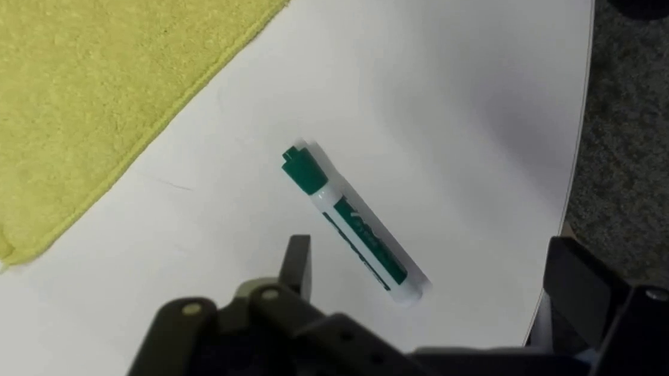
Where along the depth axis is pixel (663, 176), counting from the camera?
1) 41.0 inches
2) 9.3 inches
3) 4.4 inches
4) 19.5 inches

1

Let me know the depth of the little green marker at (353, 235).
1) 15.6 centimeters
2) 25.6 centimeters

2

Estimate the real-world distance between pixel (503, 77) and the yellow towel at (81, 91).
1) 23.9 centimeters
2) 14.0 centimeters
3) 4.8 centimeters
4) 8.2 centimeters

1

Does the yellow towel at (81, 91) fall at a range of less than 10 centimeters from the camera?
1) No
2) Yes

1

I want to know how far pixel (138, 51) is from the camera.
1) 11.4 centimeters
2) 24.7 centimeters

2

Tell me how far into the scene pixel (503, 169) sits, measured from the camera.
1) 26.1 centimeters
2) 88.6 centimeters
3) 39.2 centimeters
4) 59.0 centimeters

1

